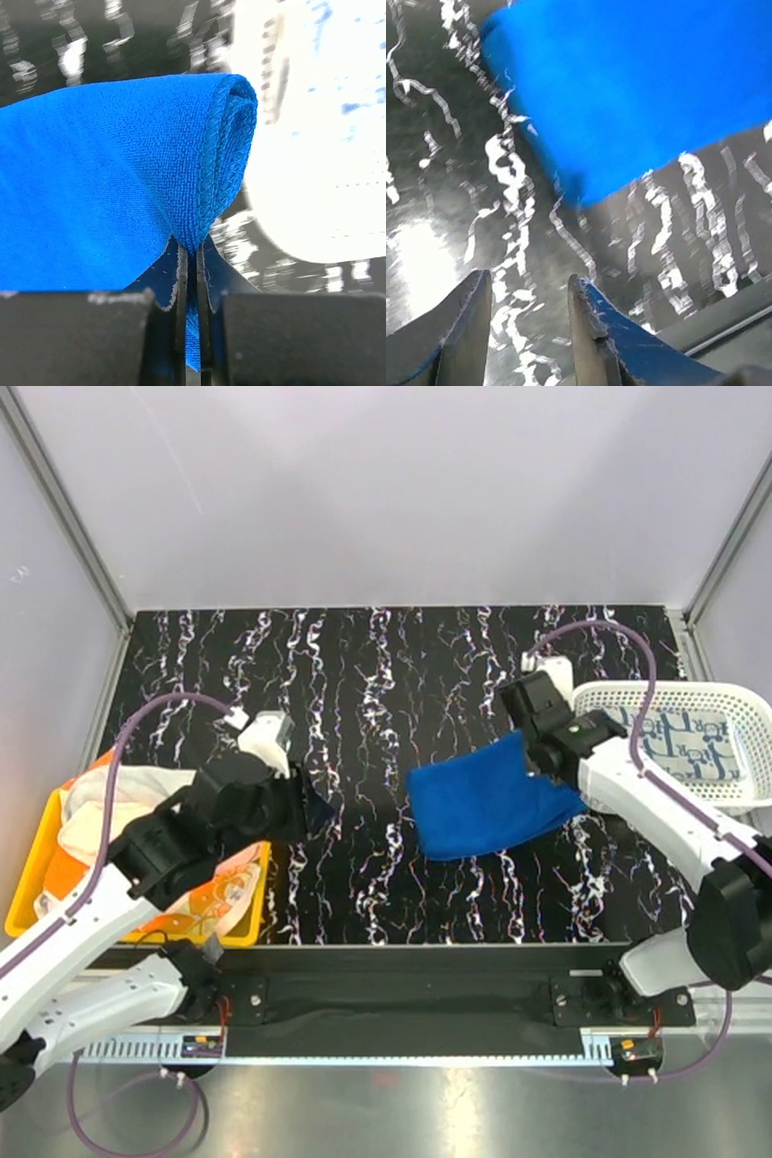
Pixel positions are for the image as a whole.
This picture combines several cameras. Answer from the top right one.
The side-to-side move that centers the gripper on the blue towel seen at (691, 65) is 123 mm to the right.
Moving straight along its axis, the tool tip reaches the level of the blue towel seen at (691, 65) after 253 mm.
